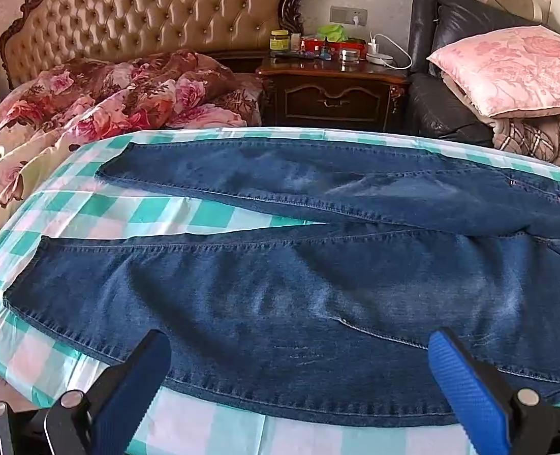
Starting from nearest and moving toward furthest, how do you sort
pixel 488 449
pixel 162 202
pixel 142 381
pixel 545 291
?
1. pixel 488 449
2. pixel 142 381
3. pixel 545 291
4. pixel 162 202

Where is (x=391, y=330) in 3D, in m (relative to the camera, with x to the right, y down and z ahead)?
(0.110, 0.102, 0.286)

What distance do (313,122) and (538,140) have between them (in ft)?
2.742

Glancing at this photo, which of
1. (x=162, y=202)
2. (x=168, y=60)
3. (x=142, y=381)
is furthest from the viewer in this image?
(x=168, y=60)

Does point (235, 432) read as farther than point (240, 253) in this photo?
No

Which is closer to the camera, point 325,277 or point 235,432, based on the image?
point 235,432

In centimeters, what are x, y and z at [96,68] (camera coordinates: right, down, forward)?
(-99.7, -85.9, 131.6)

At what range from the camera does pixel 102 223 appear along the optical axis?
0.454 metres

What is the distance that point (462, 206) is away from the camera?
379mm

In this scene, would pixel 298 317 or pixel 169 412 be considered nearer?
pixel 169 412

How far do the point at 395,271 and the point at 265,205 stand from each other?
197 millimetres

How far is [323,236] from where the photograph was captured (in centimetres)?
38.7

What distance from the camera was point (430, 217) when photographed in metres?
0.374

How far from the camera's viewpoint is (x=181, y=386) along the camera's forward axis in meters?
0.256

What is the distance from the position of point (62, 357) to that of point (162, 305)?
148mm

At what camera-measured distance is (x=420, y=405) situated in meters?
0.224

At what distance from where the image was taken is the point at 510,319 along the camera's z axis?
0.267 m

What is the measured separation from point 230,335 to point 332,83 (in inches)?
41.82

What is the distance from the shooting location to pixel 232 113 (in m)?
1.065

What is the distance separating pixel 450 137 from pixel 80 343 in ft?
2.936

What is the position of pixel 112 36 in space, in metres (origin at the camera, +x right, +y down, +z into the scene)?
(-0.960, -1.085, 1.343)

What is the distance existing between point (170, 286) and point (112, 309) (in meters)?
0.079

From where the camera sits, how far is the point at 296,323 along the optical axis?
302mm
